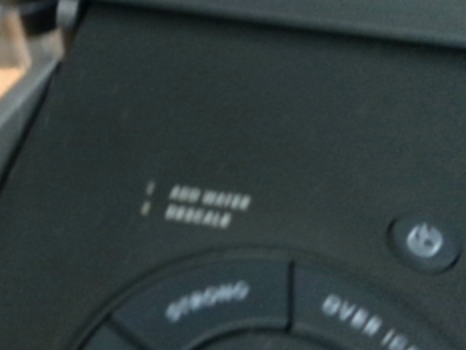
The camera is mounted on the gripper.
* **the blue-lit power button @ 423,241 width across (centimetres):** 1.3
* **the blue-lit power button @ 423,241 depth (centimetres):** 11.6
